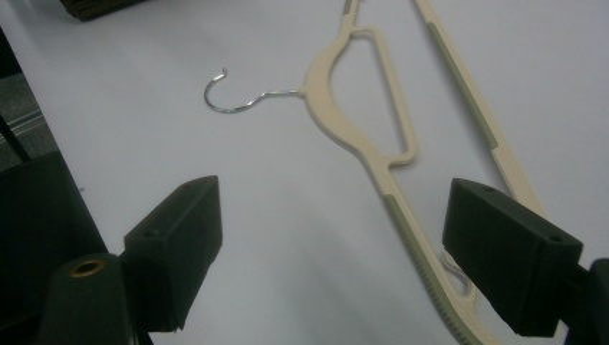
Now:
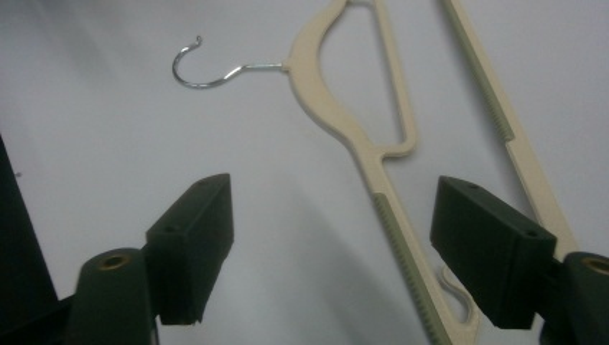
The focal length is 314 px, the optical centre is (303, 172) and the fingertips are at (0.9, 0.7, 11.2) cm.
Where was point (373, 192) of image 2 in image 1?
[384, 194]
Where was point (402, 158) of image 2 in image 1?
[406, 166]
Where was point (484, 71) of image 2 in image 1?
[470, 90]
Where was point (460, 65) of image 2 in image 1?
[449, 86]
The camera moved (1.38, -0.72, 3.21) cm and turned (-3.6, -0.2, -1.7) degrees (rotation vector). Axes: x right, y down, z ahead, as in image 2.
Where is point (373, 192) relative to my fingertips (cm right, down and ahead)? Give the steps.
In image 1: (384, 194)
Lens distortion: small
Corrected for the turn = (384, 194) rotated by (3.6, 0.2, 1.7) degrees = (385, 177)
Shift in y = 177 - 192 = -15 px
Pixels from centre = 177 - 172 = 5 px
Depth = (focal length · move down - pixels from centre · move ahead) / shift = (314 · (-0.72) - 5 · 3.21) / (-15) = (-226.08 - 16.05) / (-15) = -242.13 / (-15) = 16.1 cm
Right of the camera = (x - centre x) · depth / focal length = (373 - 303) · 16.1 / 314 = 3.6 cm
Down from the camera = (y - centre y) · depth / focal length = (192 - 172) · 16.1 / 314 = 1.0 cm
From the fingertips = (right, down, depth) - fingertips = (3.6, 1.0, 16.1) - (0.9, 0.7, 11.2) = (2.7, 0.3, 4.9) cm
Between the fingers? no
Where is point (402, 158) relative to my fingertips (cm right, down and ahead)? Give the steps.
In image 1: (406, 166)
Lens distortion: small
Corrected for the turn = (406, 166) rotated by (3.6, 0.2, 1.7) degrees = (408, 149)
Shift in y = 149 - 158 = -9 px, too small to triangulate
Depth by eye ≈ 17.4 cm
Right of the camera = (x - centre x) · depth / focal length = (402 - 303) · 17.4 / 314 = 5.5 cm
Down from the camera = (y - centre y) · depth / focal length = (158 - 172) · 17.4 / 314 = -0.8 cm
From the fingertips = (right, down, depth) - fingertips = (5.5, -0.8, 17.4) - (0.9, 0.7, 11.2) = (4.6, -1.5, 6.2) cm
Between the fingers? no
